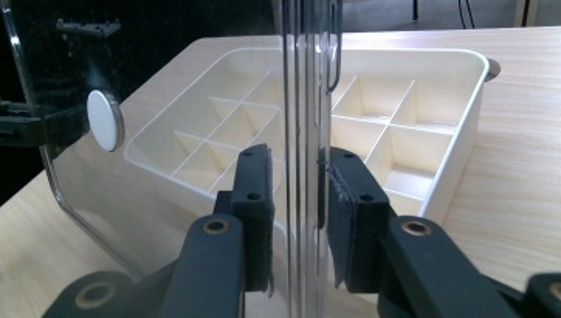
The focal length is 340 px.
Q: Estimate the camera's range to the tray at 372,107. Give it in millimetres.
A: 351 millimeters.
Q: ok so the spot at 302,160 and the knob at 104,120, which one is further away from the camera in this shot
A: The knob, it's more distant.
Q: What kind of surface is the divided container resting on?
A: It is resting on a light wood-grain tabletop.
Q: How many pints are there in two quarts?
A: Four pints
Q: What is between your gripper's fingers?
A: The edge of a clear plastic panel
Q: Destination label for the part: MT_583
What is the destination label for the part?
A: The destination label for the part is MT_583.
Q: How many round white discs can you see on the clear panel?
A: One
